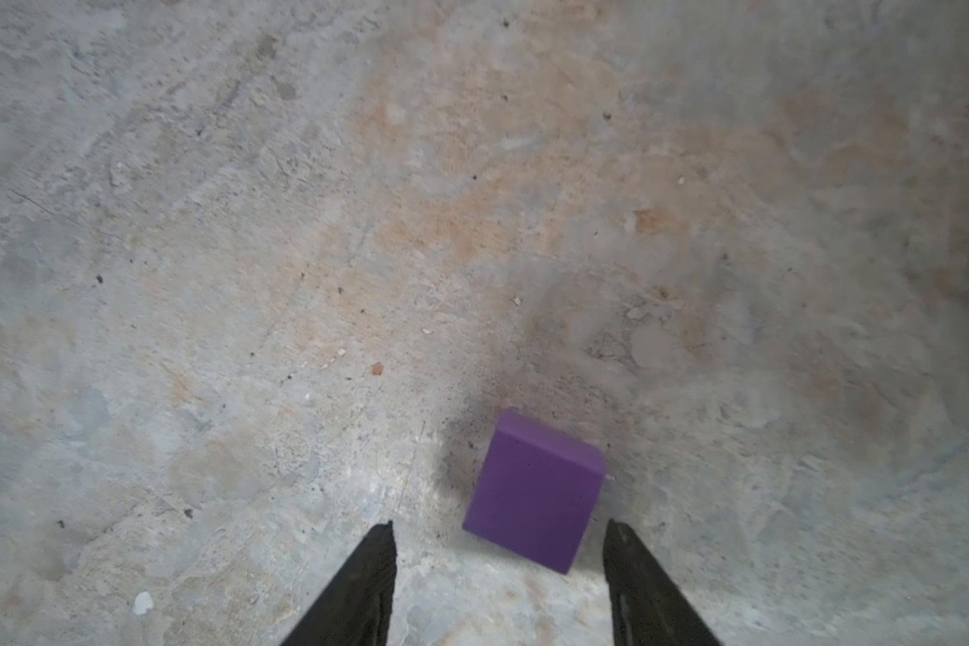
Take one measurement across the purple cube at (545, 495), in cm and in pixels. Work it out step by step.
Physical size ≈ 3.0 cm
Endpoints: (482, 467), (591, 515)
Apparent size = sqrt((591 - 482)^2 + (515 - 467)^2) = 119 px
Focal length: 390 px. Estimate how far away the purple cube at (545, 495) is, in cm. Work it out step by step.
Distance = focal length * physical size / apparent size = 390 * 3.0 / 119 = 9.8 cm
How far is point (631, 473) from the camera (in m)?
0.113
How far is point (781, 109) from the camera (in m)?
0.102
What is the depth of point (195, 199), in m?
0.124
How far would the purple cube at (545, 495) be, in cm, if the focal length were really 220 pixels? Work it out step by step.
Distance = focal length * physical size / apparent size = 220 * 3.0 / 119 = 5.5 cm
